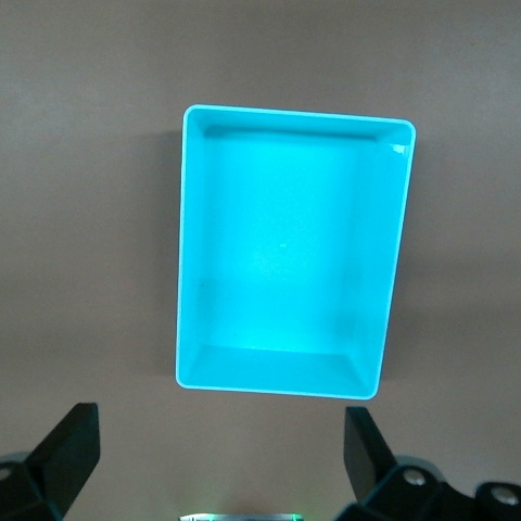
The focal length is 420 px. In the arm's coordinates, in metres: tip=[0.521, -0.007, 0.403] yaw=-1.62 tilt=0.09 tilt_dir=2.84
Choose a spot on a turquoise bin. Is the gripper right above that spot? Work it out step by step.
Turquoise bin: at (292, 195)
Spot straight below the gripper: (248, 248)
Error right in the picture ~ 0.057 m
Error up in the picture ~ 0.067 m
Picture right, in the arm's axes = (cos(yaw), sin(yaw)) = (cos(-1.62), sin(-1.62)) = (-0.049, -0.999)
Picture up, in the arm's axes = (-sin(yaw), cos(yaw)) = (0.999, -0.049)
Move = error right * picture right + error up * picture up = 0.057 * (-0.049, -0.999) + 0.067 * (0.999, -0.049) = (0.064, -0.060) m
Target = tip + move = (0.521, -0.007) + (0.064, -0.060) = (0.585, -0.067) m
Distance to move = sqrt(0.064**2 + (-0.060)**2) = 0.088 m
Lined up (within 0.02 m)? 0.088 >= 0.02, so no
